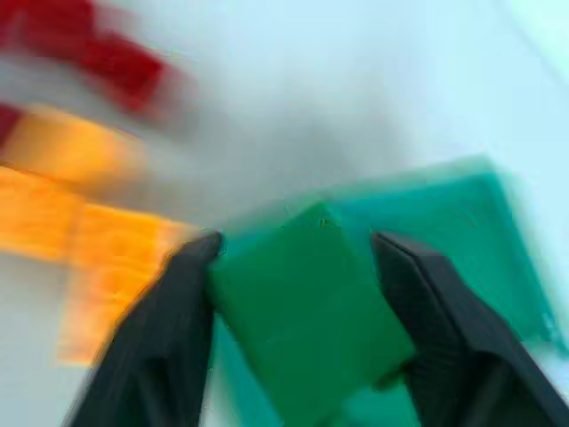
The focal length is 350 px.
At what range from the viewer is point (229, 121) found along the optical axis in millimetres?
205

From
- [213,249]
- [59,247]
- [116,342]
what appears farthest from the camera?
[59,247]

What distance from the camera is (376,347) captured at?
73mm

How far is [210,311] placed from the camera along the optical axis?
0.272 ft

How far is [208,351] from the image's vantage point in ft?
0.27

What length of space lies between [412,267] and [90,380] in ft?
0.22

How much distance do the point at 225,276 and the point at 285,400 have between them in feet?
0.10

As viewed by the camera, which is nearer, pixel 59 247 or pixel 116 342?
pixel 116 342

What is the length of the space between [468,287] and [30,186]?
0.15 metres

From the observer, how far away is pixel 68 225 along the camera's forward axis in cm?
13.7

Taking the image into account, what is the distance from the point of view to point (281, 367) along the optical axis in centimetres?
7.5

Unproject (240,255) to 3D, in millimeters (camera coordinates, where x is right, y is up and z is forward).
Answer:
(-9, -10, 81)

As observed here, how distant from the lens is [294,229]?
0.270 feet

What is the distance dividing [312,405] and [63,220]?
11.8 centimetres

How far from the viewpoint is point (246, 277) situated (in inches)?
3.12

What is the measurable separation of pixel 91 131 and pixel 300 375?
136 millimetres

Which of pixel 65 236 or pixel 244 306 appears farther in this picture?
pixel 65 236

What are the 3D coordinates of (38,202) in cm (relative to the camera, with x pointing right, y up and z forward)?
(-9.4, 0.4, 13.5)

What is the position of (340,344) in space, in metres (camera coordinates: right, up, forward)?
(0.013, -0.028, 0.074)

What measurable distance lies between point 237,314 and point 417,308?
0.126 feet

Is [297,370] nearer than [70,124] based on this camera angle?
Yes

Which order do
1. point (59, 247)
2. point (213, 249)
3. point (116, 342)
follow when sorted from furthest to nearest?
1. point (59, 247)
2. point (213, 249)
3. point (116, 342)

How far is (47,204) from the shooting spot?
0.14 metres
